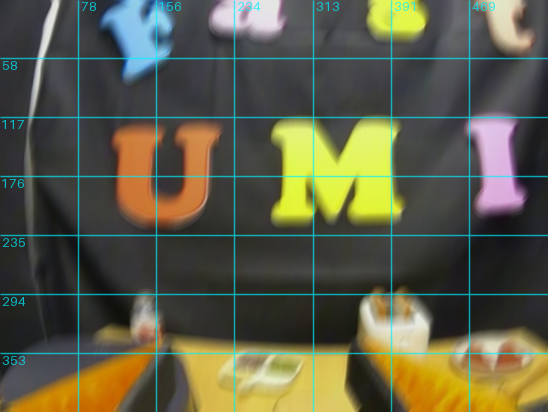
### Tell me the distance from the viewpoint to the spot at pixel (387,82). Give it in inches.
36.1 inches

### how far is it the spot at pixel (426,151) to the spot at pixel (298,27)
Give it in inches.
20.5 inches

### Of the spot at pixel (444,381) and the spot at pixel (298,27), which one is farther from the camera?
the spot at pixel (298,27)

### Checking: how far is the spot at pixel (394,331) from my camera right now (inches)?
23.1 inches

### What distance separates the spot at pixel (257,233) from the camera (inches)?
37.1 inches

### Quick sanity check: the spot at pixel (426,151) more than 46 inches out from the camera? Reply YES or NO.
NO

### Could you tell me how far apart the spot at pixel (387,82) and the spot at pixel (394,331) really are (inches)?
27.7 inches

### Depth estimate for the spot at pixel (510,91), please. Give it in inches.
33.4 inches

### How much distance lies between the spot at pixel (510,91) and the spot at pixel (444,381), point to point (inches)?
41.2 inches

